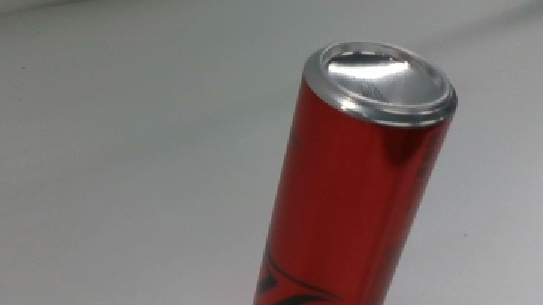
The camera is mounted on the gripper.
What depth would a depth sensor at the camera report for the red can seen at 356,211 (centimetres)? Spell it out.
Twenty-three centimetres

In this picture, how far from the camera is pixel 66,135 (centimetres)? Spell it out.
Forty centimetres

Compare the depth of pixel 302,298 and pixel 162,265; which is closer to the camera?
Pixel 302,298

